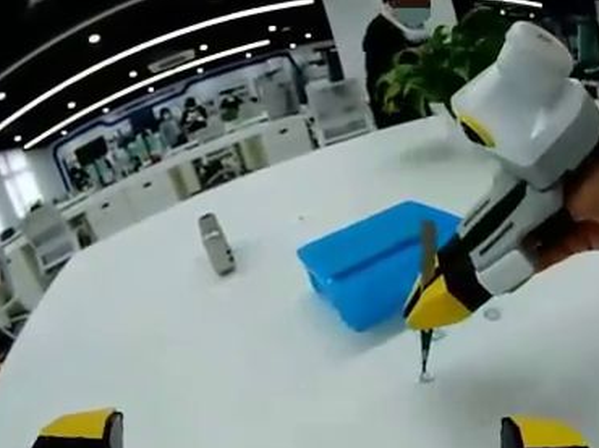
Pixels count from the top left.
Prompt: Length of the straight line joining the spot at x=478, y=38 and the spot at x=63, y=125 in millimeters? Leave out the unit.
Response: 6372

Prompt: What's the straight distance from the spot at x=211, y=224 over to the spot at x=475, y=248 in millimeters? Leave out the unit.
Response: 415

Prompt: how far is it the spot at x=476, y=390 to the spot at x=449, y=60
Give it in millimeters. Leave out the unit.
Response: 620

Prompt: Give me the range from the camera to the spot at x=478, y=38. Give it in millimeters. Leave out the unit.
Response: 569

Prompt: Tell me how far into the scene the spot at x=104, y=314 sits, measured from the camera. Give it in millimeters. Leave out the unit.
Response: 502

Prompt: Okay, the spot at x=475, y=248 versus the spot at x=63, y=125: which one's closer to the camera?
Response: spot at x=475, y=248

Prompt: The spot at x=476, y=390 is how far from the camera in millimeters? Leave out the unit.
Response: 205

